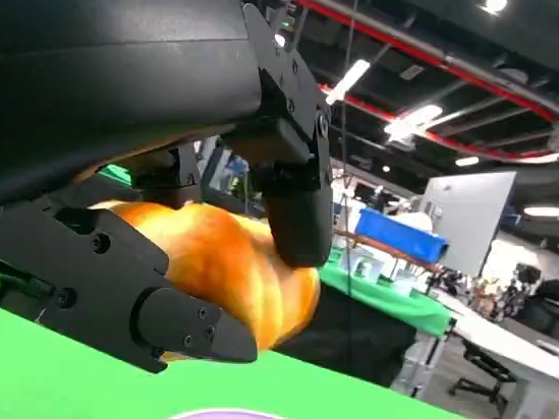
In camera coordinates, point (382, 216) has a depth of 3.6 feet.
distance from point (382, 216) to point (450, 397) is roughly 8.7 feet
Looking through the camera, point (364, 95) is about 21.5 feet away.
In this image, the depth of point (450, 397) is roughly 10.0 feet.
